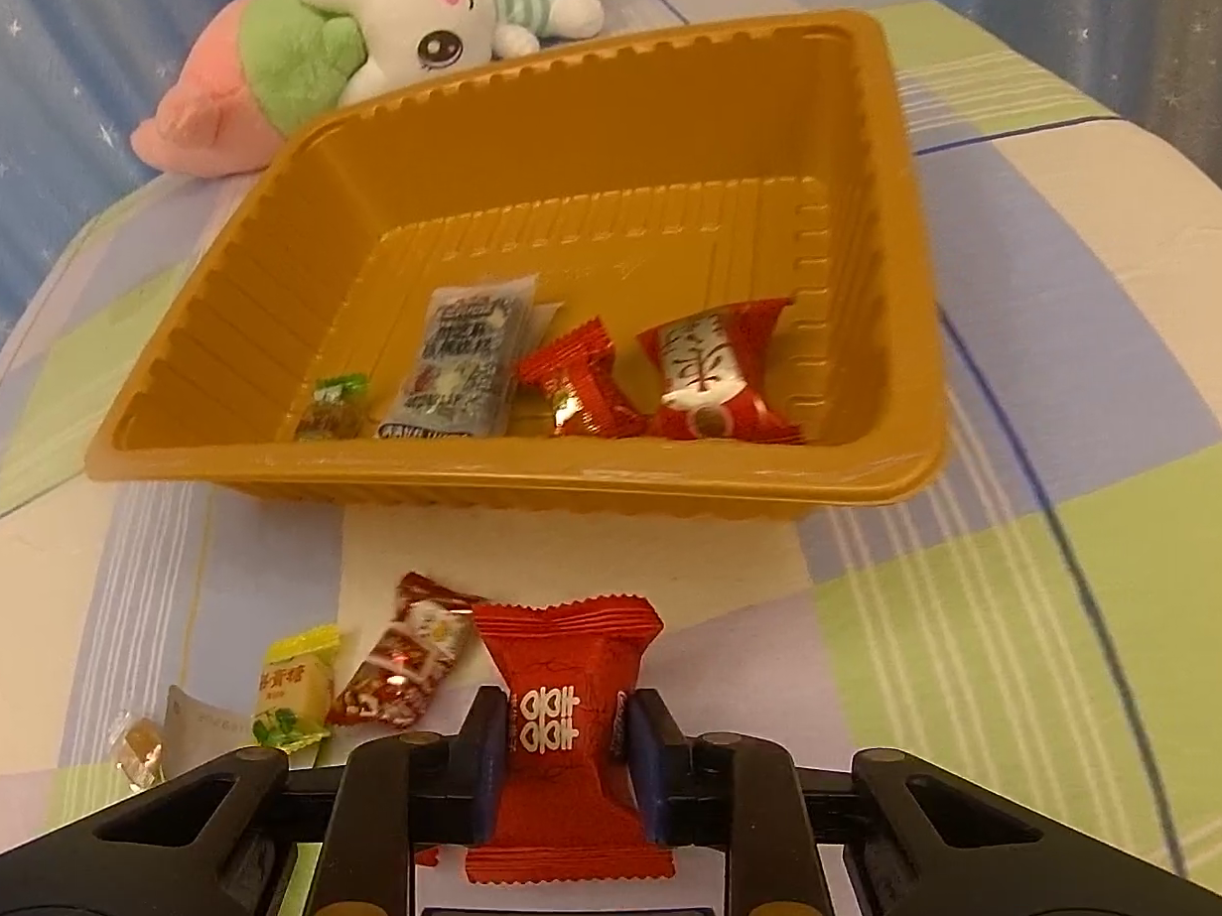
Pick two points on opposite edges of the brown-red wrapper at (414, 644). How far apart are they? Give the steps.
Real size ≈ 4.4 cm
Endpoints: (373, 722), (446, 588)
Size in the image = √((446 - 373)² + (722 - 588)²) = 153 px
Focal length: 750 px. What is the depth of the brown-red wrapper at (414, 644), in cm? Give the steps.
Distance = focal length · real size / size in the image = 750 · 4.4 / 153 = 21.6 cm
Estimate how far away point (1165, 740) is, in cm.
13.3
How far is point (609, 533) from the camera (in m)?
0.219
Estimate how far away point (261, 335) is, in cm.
29.2
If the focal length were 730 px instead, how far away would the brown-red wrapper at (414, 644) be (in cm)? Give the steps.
Distance = focal length · real size / size in the image = 730 · 4.4 / 153 = 21.0 cm
